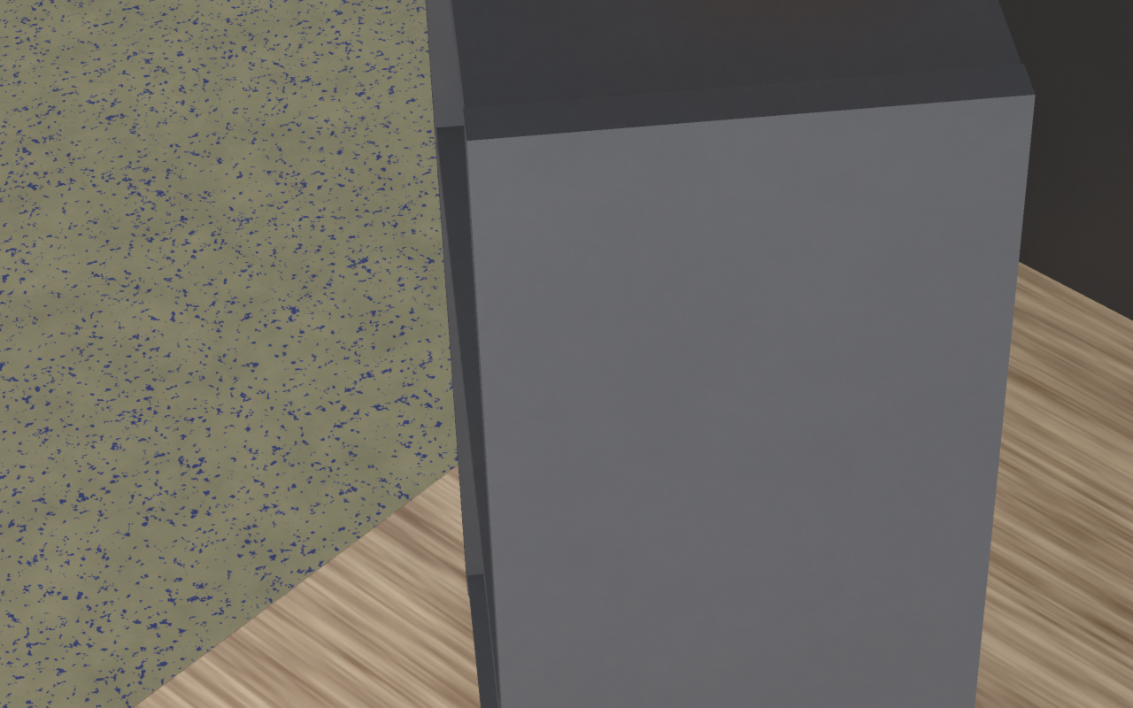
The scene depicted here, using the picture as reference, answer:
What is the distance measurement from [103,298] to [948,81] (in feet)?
7.360

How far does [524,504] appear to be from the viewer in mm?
866

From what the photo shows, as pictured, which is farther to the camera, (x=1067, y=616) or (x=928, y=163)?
(x=1067, y=616)

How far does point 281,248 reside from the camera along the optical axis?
3.011m

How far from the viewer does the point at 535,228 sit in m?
0.797

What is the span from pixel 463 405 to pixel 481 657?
0.397ft

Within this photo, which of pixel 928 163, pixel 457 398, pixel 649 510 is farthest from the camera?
pixel 457 398

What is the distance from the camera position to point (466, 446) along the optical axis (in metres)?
1.339

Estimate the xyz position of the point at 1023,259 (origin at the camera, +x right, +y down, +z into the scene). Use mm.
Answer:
(243, -50, 1573)

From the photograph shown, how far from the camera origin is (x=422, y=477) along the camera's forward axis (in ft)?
9.041

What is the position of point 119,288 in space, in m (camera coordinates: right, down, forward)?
(-0.450, -0.066, 2.971)

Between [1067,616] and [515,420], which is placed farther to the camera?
[1067,616]

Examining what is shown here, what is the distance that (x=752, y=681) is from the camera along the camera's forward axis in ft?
3.045

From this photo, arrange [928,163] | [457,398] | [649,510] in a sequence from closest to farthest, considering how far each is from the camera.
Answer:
[928,163], [649,510], [457,398]

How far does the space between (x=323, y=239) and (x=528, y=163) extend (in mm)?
2252

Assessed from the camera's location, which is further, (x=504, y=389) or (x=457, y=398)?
(x=457, y=398)

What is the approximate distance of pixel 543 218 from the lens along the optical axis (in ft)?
2.609

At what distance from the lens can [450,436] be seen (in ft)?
9.173

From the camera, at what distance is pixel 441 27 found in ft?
3.887

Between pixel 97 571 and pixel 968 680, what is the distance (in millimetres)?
1826

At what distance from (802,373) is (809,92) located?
94 millimetres

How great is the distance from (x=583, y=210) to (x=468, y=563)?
24.10 inches

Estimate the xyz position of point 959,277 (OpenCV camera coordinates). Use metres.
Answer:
(0.110, -0.021, 0.824)
